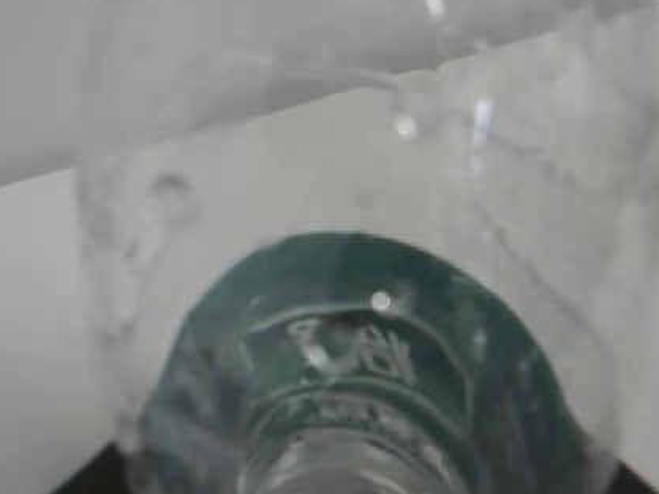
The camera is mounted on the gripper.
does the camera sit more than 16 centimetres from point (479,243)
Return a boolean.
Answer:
true
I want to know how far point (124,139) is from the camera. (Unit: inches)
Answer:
12.1 inches
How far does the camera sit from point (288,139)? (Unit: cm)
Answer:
32.9 centimetres
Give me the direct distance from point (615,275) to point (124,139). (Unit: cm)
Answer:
19.0 centimetres
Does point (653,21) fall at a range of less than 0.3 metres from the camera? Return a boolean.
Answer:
false
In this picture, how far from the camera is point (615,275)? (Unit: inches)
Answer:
10.3 inches
